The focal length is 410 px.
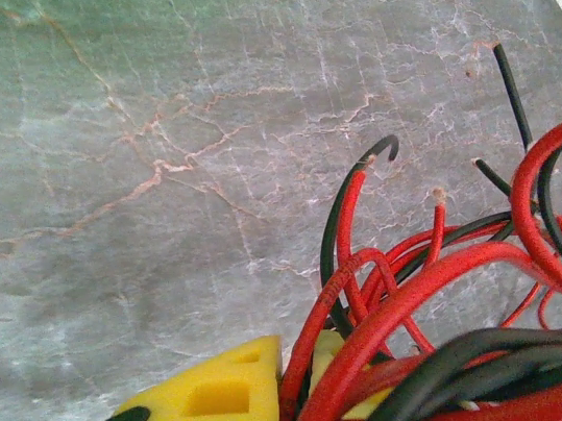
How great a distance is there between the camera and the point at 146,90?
0.516ft

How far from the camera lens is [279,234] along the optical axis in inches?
6.97

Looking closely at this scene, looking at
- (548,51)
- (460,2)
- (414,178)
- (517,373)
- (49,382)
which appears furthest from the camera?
(548,51)

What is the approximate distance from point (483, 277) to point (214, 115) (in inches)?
6.76

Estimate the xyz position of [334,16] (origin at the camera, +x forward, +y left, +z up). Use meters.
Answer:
(0.194, -0.026, 0.094)

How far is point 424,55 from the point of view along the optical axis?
8.56 inches

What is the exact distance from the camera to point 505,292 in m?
0.234

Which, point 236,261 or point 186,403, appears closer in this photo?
point 186,403

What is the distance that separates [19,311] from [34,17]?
0.329 feet

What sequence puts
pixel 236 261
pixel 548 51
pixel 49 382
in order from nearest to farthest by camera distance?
pixel 49 382, pixel 236 261, pixel 548 51

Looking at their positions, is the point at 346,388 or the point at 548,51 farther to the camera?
the point at 548,51

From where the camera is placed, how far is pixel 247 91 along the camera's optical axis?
0.174 meters

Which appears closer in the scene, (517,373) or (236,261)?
(517,373)

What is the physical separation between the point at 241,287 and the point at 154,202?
48 mm

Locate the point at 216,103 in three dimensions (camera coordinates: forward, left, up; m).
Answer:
(0.168, 0.026, 0.044)

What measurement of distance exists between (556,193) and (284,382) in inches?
10.36

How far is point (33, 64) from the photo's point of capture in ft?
0.467

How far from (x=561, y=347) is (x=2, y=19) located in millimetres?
179

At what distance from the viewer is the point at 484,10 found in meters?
0.239

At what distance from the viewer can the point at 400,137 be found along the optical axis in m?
0.207

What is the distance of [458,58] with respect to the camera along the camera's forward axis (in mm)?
228

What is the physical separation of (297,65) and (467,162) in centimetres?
11.3

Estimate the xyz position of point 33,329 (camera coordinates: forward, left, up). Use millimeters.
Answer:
(139, 82, -40)
